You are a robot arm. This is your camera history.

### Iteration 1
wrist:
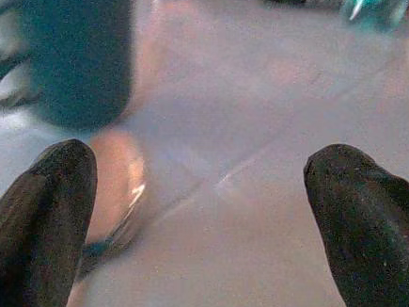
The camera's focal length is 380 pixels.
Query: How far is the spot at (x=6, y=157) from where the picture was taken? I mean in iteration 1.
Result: 20.4cm
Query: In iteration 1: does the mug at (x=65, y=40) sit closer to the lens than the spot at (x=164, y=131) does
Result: Yes

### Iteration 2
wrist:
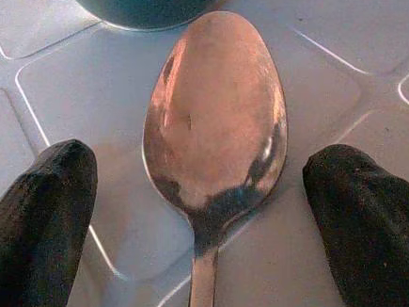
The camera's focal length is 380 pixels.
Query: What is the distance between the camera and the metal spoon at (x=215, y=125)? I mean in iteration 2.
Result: 11.1cm
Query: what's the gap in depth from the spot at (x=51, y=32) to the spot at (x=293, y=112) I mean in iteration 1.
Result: 9.1cm
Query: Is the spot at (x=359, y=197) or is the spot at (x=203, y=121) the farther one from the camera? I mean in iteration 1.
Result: The spot at (x=203, y=121)
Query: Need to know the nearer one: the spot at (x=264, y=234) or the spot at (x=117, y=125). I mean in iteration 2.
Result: The spot at (x=264, y=234)
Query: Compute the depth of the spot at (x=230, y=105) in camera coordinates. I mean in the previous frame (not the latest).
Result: 27.1cm
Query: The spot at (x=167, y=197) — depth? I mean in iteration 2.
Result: 10.6cm
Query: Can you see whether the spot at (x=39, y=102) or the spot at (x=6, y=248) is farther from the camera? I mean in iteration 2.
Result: The spot at (x=39, y=102)
